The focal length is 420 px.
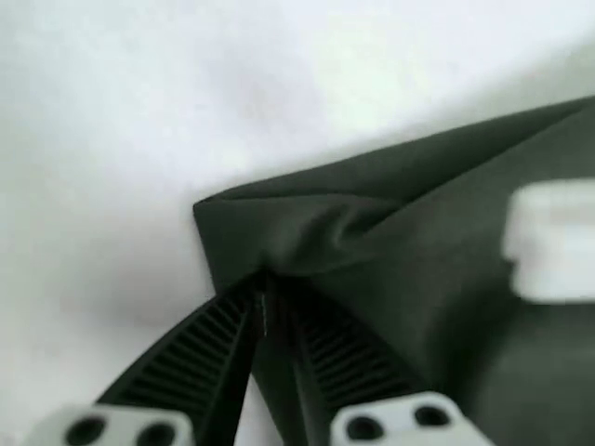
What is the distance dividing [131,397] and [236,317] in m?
0.032

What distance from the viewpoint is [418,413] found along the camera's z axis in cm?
7.6

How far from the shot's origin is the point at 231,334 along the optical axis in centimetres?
10.0

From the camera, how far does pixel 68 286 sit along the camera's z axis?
140 millimetres

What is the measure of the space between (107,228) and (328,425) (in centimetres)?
9.2

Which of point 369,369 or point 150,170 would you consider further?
point 150,170

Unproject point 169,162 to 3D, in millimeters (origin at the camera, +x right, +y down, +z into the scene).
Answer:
(-35, -16, 125)

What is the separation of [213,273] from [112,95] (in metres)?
0.061

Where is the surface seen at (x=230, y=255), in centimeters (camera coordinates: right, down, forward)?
(-1.8, 1.2, 13.3)

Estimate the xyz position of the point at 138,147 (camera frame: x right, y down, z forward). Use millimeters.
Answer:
(-43, -20, 123)

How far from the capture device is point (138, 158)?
4.88 inches

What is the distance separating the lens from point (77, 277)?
0.139 metres

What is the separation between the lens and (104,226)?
132mm

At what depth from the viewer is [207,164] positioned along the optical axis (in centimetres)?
12.5

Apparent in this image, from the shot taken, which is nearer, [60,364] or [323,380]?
[323,380]

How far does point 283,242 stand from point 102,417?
68 millimetres

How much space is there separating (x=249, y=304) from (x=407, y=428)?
0.171ft

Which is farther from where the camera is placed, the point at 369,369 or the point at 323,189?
the point at 323,189

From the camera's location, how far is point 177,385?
8.5 cm

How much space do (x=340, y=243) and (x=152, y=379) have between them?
2.61 inches

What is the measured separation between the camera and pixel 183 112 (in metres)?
0.119
